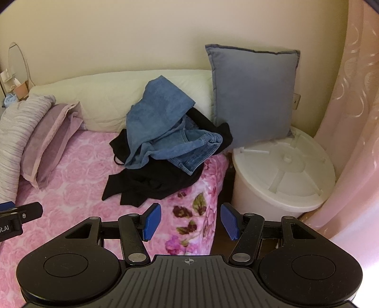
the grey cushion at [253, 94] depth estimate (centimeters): 55.8
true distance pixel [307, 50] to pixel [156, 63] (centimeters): 69.4
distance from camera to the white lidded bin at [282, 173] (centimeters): 60.8
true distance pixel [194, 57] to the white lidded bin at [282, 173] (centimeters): 60.4
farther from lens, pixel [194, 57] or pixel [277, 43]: pixel [194, 57]
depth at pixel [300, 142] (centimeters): 71.6
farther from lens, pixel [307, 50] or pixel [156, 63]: pixel [156, 63]
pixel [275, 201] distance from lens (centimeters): 52.6
